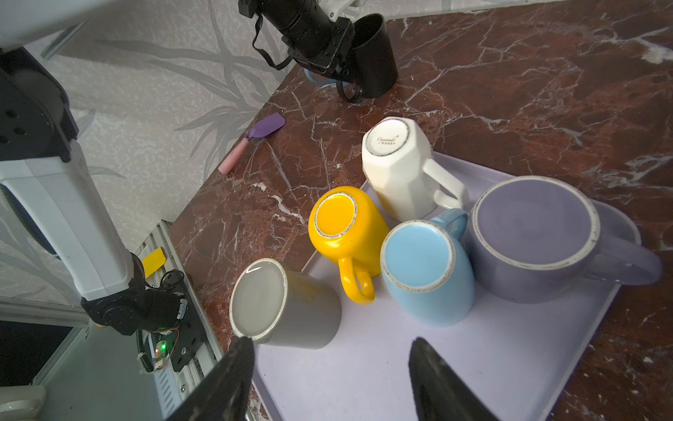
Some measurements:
Q1. If the photo were rotated 180 degrees, which side of the white mug at (x=405, y=176) would the purple mug at (x=534, y=239) be on, left or right?
Options: left | right
A1. left

Q2. If every pixel's y is replaced by the image height minus y, which side of the light blue mug at (x=426, y=269) does the purple mug at (x=534, y=239) land on, right or left?
Options: right | left
A2. right

Q3. In the camera view, is neither 'the gripper is right of the white mug at (x=405, y=176)' nor 'the white mug at (x=405, y=176) is left of the gripper' false?
Options: no | yes
A3. no

Q4. If the camera image were accidentally flipped horizontally twice, which side of the gripper would the light blue mug at (x=426, y=269) be on, left or right?
Options: right | left
A4. right

Q5. Which half of the photo could you skip when looking for the part of the tray at (x=515, y=347), left or right?
Options: left | right
A5. left

Q6. Which way should the camera turn, right or left, for the tray at (x=515, y=347) to still be visible after whatever is at the centre of the current view has left the frame?
Options: right | left
A6. right

